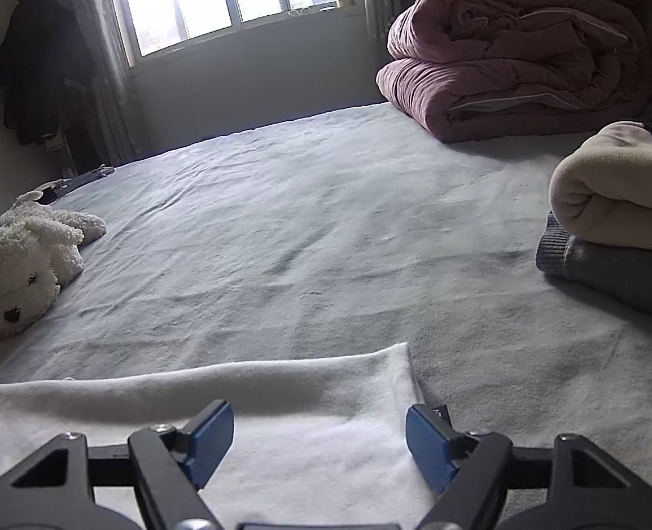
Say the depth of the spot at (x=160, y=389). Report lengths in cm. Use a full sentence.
In this image, the depth of the spot at (x=160, y=389) is roughly 20 cm.
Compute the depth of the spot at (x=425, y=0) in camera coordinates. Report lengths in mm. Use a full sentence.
The distance between the lens and the spot at (x=425, y=0) is 611 mm.
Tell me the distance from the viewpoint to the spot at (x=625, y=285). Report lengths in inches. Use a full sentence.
From the lens, the spot at (x=625, y=285) is about 8 in away.
